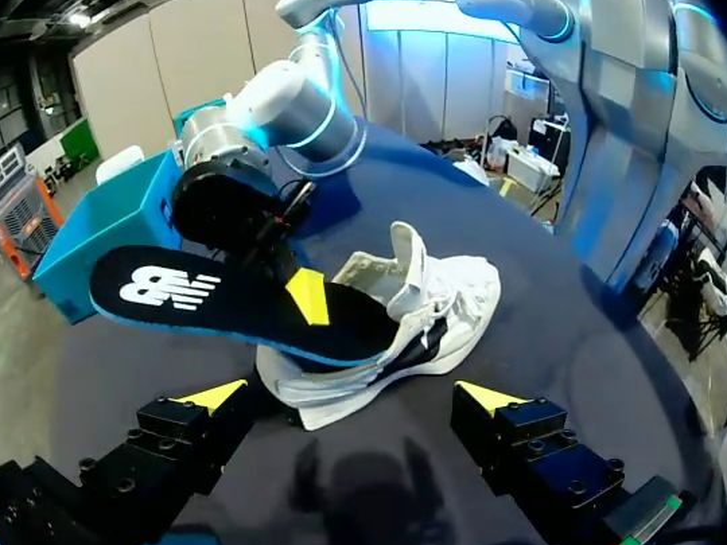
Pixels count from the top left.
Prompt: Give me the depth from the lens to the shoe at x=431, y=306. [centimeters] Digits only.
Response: 23.3

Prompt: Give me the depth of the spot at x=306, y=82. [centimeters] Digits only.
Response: 28.8

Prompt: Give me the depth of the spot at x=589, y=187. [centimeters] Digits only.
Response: 55.9

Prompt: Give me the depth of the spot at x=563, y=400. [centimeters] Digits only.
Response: 24.5

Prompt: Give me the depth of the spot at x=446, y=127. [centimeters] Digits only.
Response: 242.3

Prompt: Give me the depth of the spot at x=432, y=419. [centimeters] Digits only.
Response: 25.4

